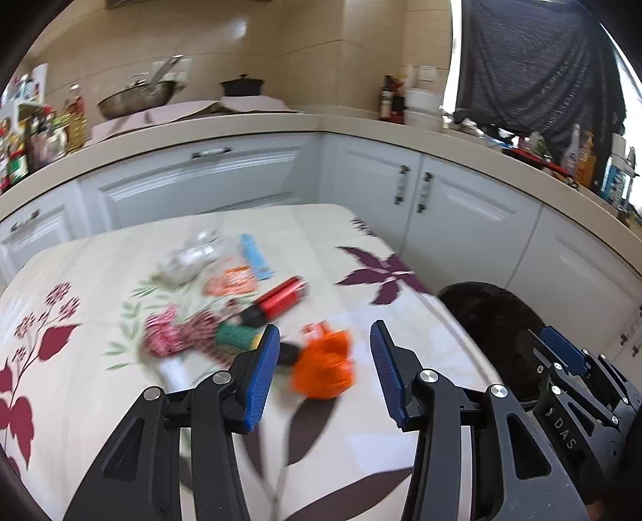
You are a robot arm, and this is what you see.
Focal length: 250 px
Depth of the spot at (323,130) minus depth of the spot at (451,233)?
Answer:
Approximately 17.5 cm
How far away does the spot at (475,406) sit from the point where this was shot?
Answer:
Approximately 6.4 cm
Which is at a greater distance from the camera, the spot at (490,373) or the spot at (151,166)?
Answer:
The spot at (151,166)
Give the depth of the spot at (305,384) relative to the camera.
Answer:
Approximately 15.2 cm
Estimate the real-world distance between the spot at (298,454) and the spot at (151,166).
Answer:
Approximately 68.2 cm
